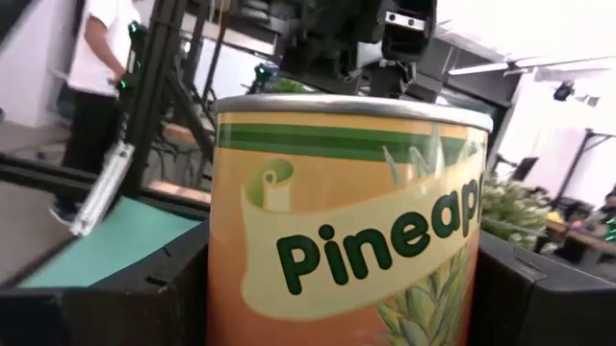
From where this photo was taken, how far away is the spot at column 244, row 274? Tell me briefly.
6.3 cm or so.

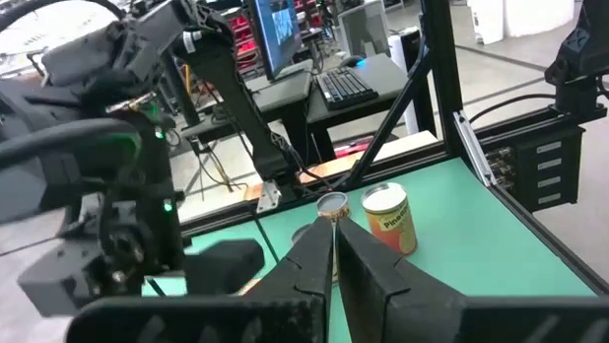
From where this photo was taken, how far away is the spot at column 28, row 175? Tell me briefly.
16.2 cm or so.

